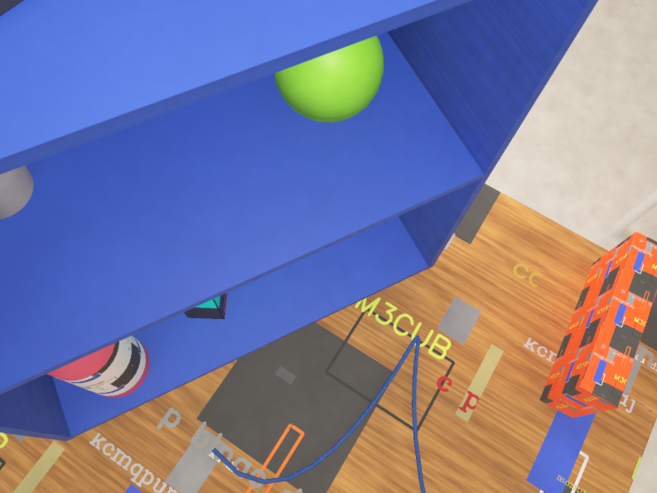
Input: Say how far the box located at (x=605, y=330) is from the point at (x=189, y=206). Report lengths in cm. Just the number.
Output: 38.3
Input: Seen from the camera, which is farther off, the box located at (x=605, y=330) or the point at (x=649, y=332)?
Output: point at (x=649, y=332)
Input: If I'm looking through this camera, how far away is the point at (x=14, y=137)? Report lengths in cm. Just the number.
Output: 18.1
Input: Looking at this photo, would you say the point at (x=374, y=19) is nearer to the camera than the point at (x=557, y=115)? Answer yes or no.
Output: yes
Input: camera distance: the point at (x=189, y=206) less than the point at (x=332, y=304)? Answer yes or no.
Output: yes
Input: How far is the point at (x=332, y=304) from the point at (x=14, y=137)? Report lengths in cm. Just the number.
Output: 43.1
Input: Give me the depth of the point at (x=654, y=308). Report lengths in cm. Just the number.
Output: 60.6
